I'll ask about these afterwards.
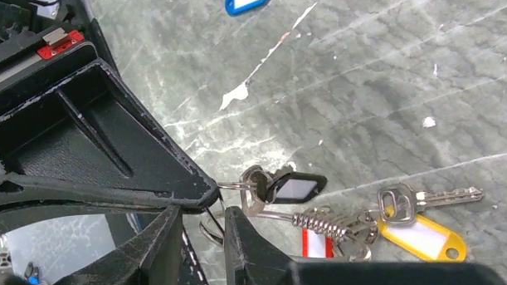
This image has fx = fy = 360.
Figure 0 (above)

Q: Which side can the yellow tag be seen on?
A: right
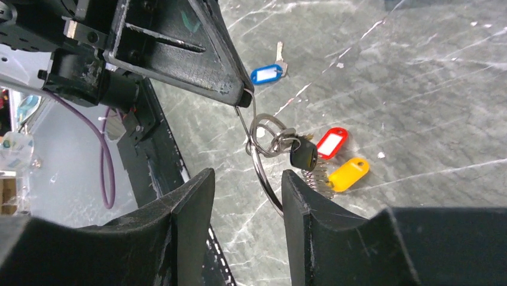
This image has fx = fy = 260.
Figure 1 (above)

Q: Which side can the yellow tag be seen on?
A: right
